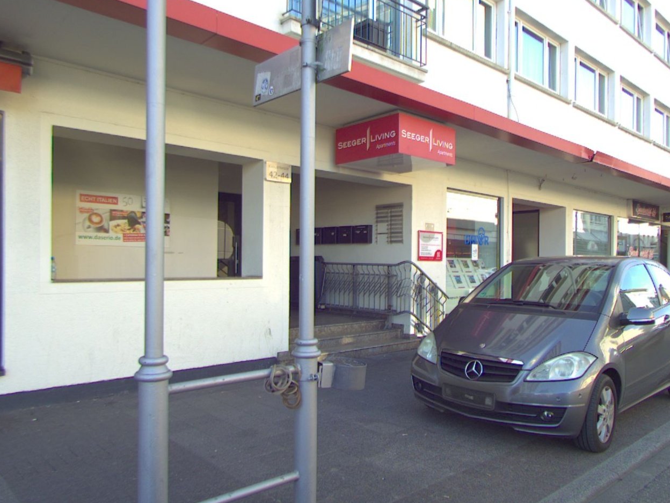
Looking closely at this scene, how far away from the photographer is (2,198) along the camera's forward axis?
5.06m

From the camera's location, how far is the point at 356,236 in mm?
9779

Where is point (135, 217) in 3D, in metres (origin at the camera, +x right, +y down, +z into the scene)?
(-2.94, -0.47, 7.85)

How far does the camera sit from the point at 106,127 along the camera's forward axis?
222 inches

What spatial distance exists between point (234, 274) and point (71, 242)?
7.92 feet

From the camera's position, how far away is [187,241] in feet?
27.5

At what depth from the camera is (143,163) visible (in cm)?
798

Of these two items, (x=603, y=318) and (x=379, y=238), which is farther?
(x=379, y=238)

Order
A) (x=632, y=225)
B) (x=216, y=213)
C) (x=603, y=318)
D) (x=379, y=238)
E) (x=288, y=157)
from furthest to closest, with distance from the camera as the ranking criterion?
1. (x=632, y=225)
2. (x=379, y=238)
3. (x=216, y=213)
4. (x=288, y=157)
5. (x=603, y=318)

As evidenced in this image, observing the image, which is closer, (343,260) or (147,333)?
(147,333)

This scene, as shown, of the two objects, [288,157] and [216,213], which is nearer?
[288,157]

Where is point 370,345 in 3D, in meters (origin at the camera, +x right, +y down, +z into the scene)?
(0.54, 1.40, 8.18)

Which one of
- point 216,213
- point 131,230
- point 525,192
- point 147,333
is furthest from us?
point 525,192

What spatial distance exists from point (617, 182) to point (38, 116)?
13.0 meters

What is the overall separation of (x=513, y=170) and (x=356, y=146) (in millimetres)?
5281

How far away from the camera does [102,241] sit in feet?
24.7

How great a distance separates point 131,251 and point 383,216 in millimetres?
4278

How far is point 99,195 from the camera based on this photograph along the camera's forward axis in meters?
7.53

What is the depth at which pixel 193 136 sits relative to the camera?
630 centimetres

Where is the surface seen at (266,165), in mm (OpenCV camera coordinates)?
(-898, -1093, 7043)

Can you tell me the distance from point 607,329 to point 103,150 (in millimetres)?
6702

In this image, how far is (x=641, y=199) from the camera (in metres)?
16.0

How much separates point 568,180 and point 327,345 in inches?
327
